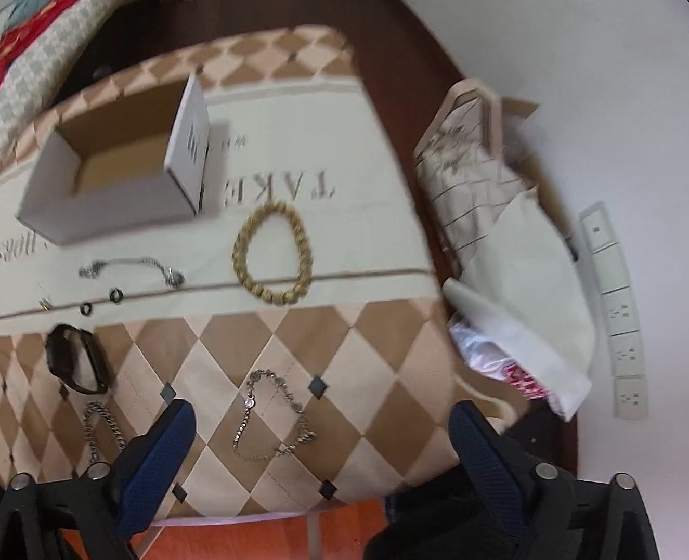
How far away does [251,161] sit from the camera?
0.278 m

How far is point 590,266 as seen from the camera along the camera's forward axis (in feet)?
1.808

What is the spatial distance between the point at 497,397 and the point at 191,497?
0.295 meters

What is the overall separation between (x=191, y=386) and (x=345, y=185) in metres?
0.211

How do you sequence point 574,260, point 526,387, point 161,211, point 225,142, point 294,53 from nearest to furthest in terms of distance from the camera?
point 161,211, point 225,142, point 294,53, point 526,387, point 574,260

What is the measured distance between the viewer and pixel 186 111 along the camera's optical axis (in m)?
0.213

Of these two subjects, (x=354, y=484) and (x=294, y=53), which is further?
(x=294, y=53)

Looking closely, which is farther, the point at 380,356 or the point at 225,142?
the point at 225,142

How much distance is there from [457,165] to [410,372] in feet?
1.647

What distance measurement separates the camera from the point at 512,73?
0.653m

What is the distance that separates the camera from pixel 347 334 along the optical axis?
240 mm

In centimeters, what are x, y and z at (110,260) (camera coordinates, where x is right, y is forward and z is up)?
(-21.4, 23.8, 2.4)

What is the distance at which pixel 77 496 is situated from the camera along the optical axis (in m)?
0.042

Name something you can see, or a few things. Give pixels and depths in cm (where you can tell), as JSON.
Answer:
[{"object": "table", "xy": [376, 354], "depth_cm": 23.7}, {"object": "beaded bracelet", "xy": [271, 256]}, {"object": "cardboard box", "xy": [115, 178]}]

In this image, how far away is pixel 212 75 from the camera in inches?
12.43

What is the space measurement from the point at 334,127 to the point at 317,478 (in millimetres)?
316

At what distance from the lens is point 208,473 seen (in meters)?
0.197

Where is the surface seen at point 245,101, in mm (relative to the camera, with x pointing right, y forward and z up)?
(-104, 304, 201)
